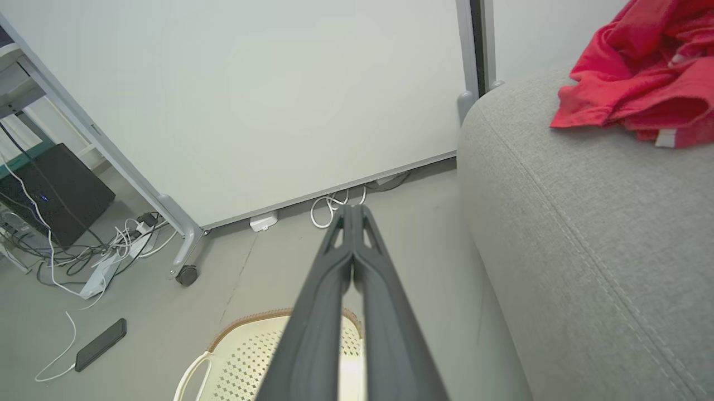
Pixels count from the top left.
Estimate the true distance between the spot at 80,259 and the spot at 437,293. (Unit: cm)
169.8 cm.
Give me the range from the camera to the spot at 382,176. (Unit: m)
0.832 m.
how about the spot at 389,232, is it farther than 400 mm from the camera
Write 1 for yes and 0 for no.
1
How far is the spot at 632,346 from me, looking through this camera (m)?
0.149 m.
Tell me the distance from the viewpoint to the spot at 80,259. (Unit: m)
1.286 m.
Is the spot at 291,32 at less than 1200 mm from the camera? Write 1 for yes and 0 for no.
1
